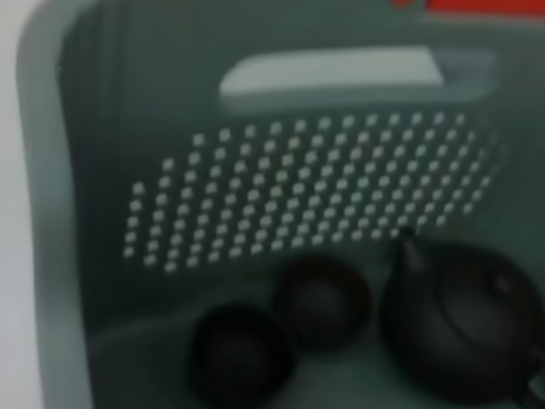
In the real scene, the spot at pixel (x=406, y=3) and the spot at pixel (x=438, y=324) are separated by fifteen centimetres, point to point.
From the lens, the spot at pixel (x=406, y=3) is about twenty-nine centimetres away.
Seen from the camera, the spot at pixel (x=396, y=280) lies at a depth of thirty-nine centimetres.
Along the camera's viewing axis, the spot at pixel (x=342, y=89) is thirty-three centimetres out.
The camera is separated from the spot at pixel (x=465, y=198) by thirty-nine centimetres.
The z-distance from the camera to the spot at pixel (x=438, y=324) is thirty-seven centimetres.
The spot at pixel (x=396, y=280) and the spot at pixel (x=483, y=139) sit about eight centimetres from each other.
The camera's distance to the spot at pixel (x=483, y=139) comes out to thirty-six centimetres.
